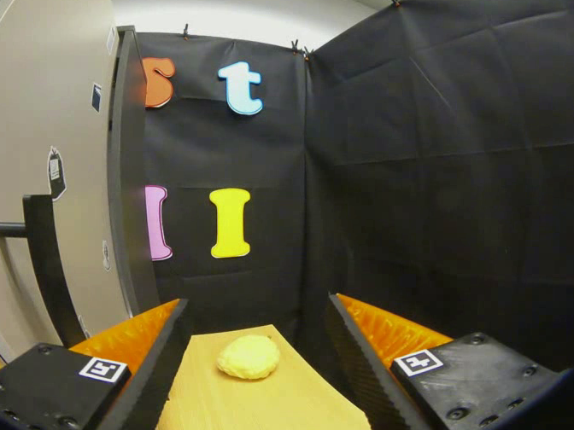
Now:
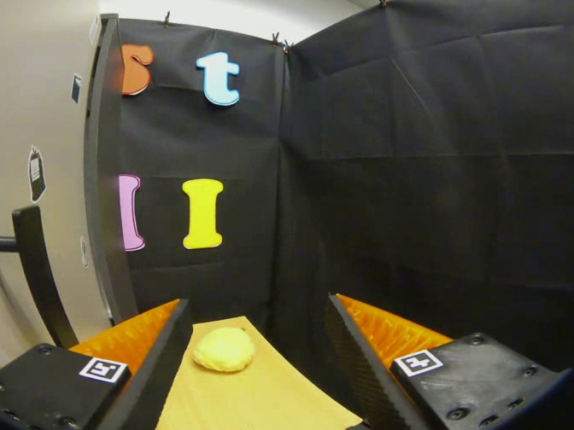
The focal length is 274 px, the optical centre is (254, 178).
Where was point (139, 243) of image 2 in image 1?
[166, 253]
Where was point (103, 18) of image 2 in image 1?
[120, 30]
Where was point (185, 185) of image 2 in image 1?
[212, 195]
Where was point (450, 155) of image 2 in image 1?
[475, 153]
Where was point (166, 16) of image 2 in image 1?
[185, 28]
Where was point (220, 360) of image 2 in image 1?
[243, 367]
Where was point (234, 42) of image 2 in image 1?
[254, 51]
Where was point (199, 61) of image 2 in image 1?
[220, 71]
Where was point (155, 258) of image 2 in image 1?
[183, 268]
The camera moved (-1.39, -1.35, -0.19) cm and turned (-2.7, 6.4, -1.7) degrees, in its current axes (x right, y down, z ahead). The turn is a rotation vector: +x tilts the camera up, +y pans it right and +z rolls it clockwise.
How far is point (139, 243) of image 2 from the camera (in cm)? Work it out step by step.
Same point in image 1: (166, 253)
Lens distortion: too large to triangulate
Depth ≈ 85.0 cm
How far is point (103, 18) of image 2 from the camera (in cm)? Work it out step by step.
Same point in image 1: (120, 30)
Lens distortion: too large to triangulate
Depth ≈ 34.3 cm
